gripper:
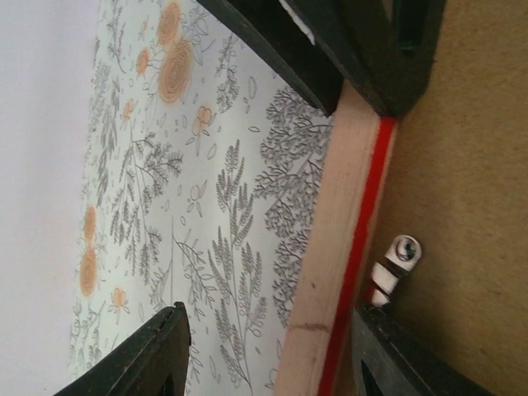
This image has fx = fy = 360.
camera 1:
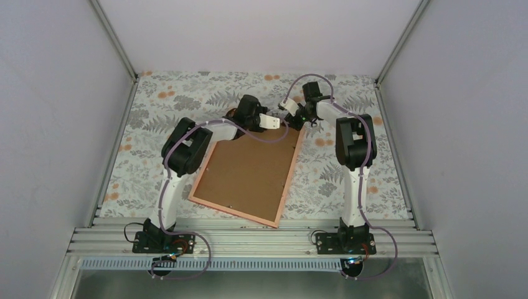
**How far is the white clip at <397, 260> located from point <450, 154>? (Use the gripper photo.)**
30 mm

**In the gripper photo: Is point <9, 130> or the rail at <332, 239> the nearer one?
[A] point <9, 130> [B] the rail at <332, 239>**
[B]

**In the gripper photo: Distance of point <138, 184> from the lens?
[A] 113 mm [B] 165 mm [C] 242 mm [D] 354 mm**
[C]

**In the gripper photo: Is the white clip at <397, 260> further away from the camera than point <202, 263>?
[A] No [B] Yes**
[A]

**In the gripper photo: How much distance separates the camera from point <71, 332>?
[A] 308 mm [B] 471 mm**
[A]

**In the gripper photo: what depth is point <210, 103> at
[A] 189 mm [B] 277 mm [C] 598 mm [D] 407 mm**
[A]

